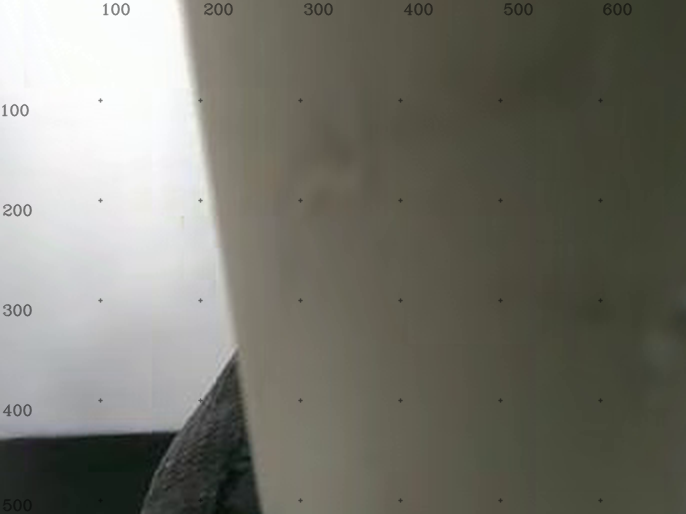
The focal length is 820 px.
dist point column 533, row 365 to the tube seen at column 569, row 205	12mm
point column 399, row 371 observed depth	58mm
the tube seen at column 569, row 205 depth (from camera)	48mm
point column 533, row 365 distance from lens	55mm
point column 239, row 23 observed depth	56mm
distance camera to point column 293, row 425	65mm
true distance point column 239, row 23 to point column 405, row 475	35mm
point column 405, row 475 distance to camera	60mm
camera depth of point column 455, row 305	53mm
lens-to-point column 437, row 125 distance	49mm
